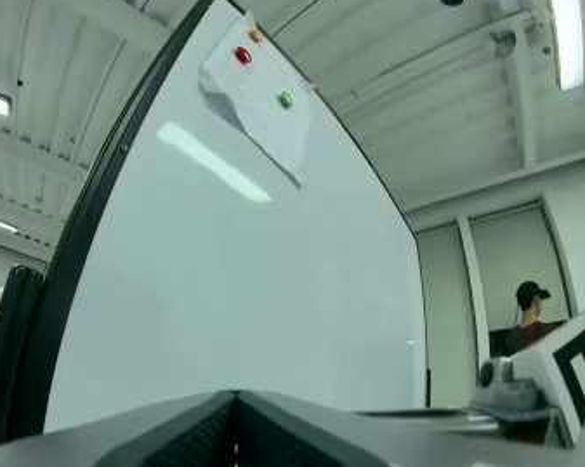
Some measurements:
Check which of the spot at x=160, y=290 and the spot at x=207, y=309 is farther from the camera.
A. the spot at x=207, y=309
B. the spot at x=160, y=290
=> A.
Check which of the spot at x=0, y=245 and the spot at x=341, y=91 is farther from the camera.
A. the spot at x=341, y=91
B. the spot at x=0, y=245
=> B.
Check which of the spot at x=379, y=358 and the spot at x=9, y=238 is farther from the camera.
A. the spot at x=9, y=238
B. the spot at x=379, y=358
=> A.
